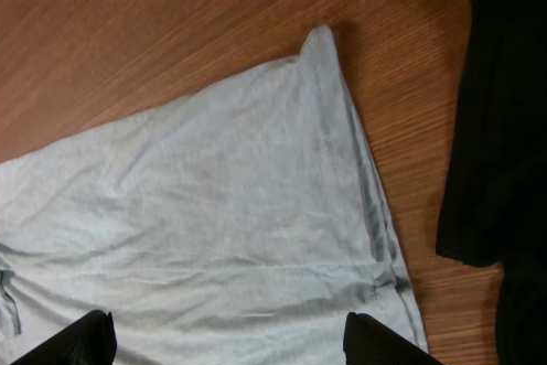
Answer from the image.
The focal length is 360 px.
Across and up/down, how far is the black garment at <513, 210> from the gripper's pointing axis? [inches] Shift 6.5 in right and 0.8 in down.
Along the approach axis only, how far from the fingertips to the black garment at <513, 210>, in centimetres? Still 11.3 cm.
